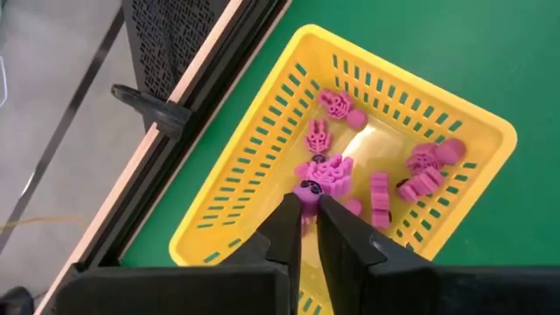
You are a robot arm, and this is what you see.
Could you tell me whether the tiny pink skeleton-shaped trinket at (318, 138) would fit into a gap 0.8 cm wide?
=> No.
